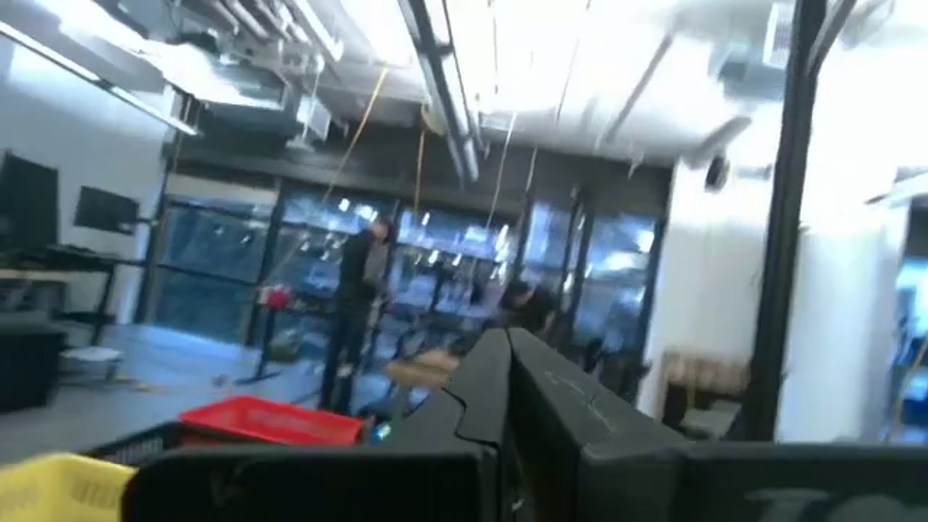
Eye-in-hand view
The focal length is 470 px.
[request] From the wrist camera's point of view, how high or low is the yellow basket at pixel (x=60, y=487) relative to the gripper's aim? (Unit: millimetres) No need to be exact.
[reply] down by 190 mm
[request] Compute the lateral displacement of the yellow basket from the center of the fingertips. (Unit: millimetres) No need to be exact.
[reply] left by 282 mm
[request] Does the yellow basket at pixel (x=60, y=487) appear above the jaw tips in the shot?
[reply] no
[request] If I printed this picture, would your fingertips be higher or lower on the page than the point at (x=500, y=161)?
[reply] lower
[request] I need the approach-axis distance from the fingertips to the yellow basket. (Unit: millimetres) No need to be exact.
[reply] 144 mm
